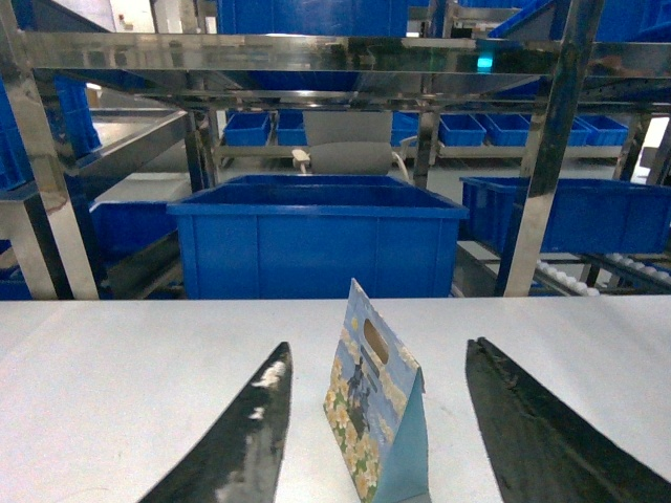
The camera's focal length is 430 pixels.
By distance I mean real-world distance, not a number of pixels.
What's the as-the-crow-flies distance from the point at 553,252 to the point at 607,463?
~1125 mm
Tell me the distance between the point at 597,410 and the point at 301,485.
~321 mm
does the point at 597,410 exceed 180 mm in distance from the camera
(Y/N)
Y
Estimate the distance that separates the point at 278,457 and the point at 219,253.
~612 mm
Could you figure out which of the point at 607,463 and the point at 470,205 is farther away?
The point at 470,205
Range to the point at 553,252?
~1075 mm
